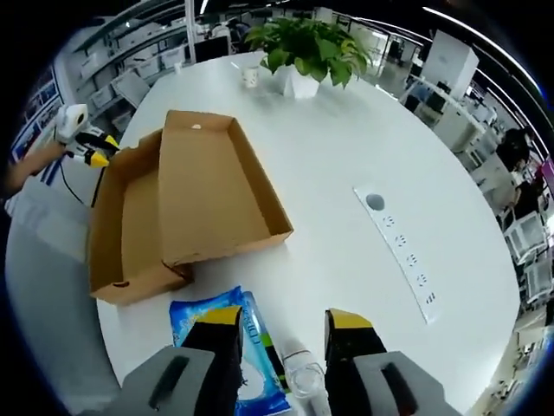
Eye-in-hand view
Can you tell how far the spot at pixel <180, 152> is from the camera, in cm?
It's 26.0 centimetres away.
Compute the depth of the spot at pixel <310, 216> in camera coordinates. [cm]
The camera is 29.7 centimetres from the spot at pixel <310, 216>.
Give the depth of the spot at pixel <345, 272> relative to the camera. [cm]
Roughly 25.6 centimetres from the viewpoint.
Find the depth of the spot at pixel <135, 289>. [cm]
Somewhere near 17.0 centimetres.
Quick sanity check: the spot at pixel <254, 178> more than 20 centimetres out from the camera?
yep
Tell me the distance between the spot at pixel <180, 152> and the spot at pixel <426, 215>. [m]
~0.501 metres
